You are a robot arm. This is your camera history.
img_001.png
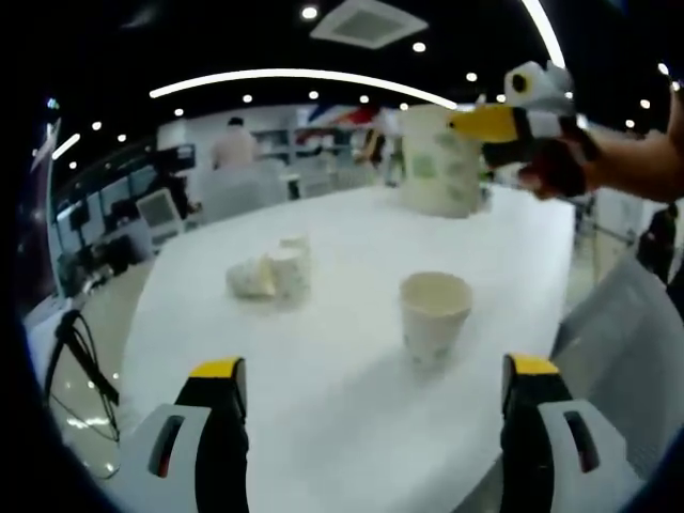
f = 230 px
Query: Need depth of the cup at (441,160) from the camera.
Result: around 67.8 cm
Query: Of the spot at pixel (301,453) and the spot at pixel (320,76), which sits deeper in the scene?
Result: the spot at pixel (320,76)
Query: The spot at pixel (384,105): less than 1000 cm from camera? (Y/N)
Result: Y
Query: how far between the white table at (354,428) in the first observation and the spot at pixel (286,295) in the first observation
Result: around 22.0 cm
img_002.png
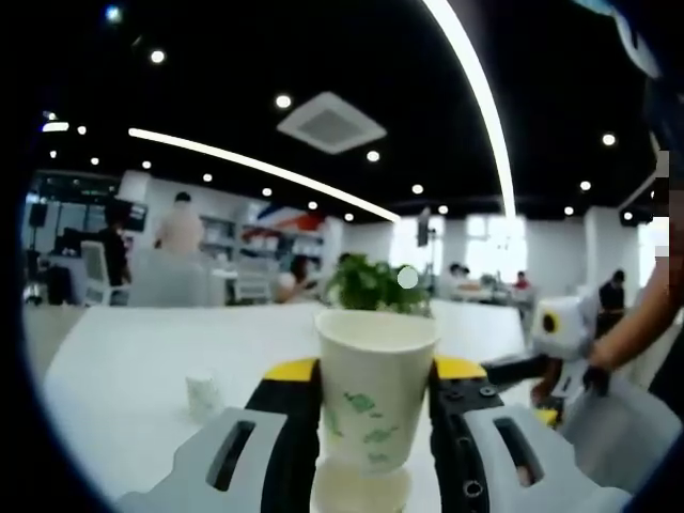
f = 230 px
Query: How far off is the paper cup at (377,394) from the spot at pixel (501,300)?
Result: around 324.1 cm
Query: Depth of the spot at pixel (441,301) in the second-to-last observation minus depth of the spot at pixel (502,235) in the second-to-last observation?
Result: around -37.8 cm
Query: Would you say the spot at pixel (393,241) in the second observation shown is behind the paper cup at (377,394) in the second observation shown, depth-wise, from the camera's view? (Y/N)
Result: Y
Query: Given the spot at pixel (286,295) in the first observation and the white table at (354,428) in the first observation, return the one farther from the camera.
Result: the spot at pixel (286,295) in the first observation
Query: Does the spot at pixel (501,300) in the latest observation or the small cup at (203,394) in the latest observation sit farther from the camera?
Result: the spot at pixel (501,300) in the latest observation
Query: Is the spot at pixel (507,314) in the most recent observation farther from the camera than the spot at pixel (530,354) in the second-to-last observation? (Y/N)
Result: Y
